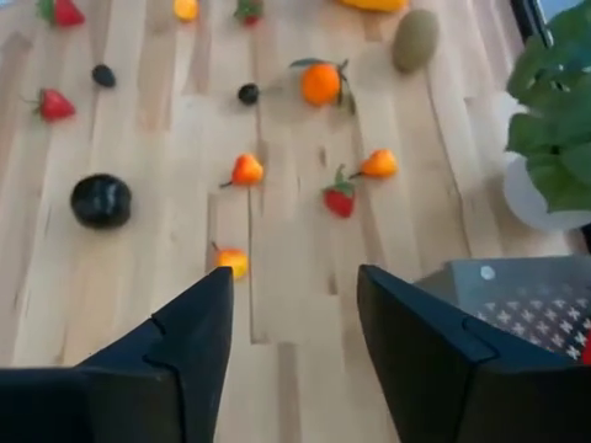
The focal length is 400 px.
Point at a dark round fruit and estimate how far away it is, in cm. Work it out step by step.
Pixel: (102, 192)
Edge pixels: (100, 174), (100, 228)
Size in the image = 228 - 174 = 54 px
True size ≈ 5.2 cm
Depth = focal length · true size / size in the image = 400 · 5.2 / 54 = 38.5 cm
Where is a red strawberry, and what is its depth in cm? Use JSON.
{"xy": [340, 192], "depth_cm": 40.9}
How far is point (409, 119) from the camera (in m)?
0.471
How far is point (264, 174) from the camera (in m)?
0.442
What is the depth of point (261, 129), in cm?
46.1
